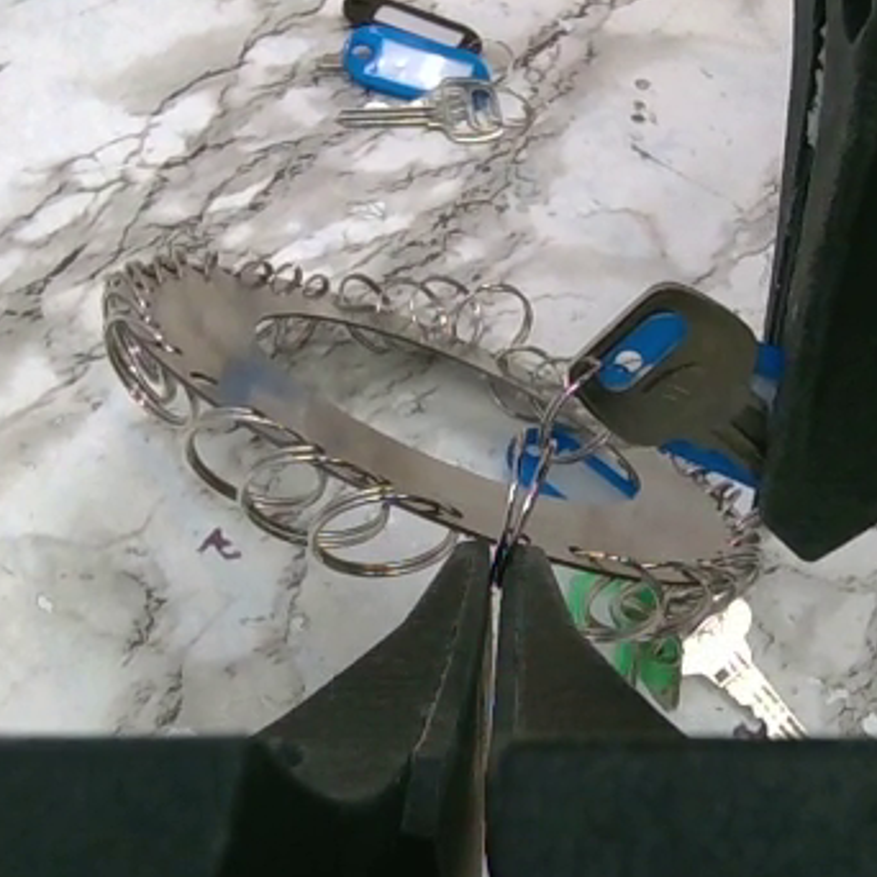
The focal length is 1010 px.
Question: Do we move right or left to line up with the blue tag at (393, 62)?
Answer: Left.

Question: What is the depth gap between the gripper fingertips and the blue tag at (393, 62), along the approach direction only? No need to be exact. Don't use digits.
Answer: Two hundred twenty-two millimetres.

